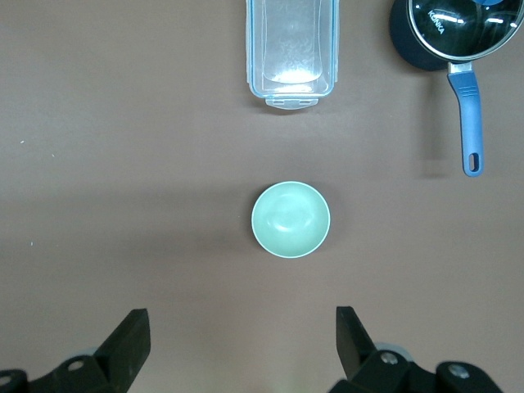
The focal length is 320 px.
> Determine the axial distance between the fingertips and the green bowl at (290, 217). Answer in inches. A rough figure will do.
The green bowl at (290, 217): 16 inches.
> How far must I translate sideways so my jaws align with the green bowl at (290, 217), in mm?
Close to 62 millimeters right.
